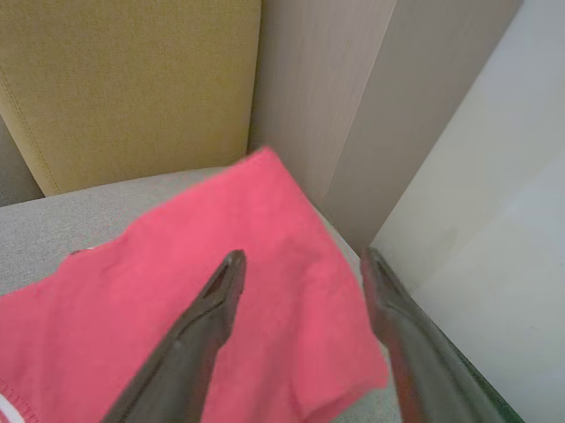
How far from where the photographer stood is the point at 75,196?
29.3 cm

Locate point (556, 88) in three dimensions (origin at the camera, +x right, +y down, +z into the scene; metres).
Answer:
(0.308, -0.140, 0.310)

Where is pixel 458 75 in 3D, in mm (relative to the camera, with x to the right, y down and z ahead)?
(213, -165, 348)

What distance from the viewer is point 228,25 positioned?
34.8 cm

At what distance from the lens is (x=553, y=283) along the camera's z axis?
1.131ft

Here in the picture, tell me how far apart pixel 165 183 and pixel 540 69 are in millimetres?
448

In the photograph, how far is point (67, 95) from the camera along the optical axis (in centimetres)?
31.8

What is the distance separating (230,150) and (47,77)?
0.761 feet

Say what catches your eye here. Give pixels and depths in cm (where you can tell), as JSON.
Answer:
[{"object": "garment", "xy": [156, 281]}, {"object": "yellow cushion", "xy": [116, 87], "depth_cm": 33.2}, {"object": "pale wood panel", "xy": [322, 87], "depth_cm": 35.0}, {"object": "white wall", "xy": [539, 176], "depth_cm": 34.0}]

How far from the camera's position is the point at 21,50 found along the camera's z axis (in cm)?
27.9

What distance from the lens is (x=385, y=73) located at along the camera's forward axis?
0.968 feet

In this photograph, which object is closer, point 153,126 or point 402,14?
point 402,14

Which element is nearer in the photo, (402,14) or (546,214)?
(402,14)

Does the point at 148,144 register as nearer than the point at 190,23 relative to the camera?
No

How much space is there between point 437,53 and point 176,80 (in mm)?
291

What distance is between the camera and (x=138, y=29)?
306mm

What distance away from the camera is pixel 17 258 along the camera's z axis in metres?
0.227

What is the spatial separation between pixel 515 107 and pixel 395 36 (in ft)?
0.687
